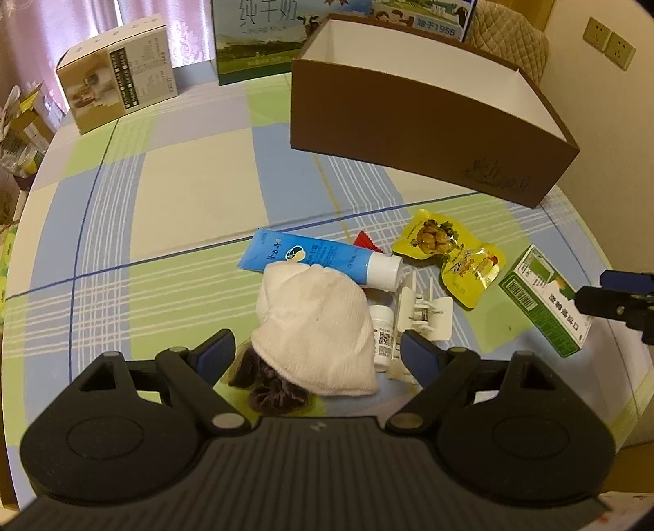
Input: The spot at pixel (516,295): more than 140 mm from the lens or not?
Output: yep
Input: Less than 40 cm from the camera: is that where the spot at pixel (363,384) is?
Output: yep
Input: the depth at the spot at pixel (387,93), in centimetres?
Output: ~26.5 cm
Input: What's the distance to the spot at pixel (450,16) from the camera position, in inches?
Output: ~15.7 in
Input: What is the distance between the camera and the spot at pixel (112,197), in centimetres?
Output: ~29.9 cm
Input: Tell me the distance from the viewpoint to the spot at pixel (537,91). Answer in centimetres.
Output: ~32.4 cm
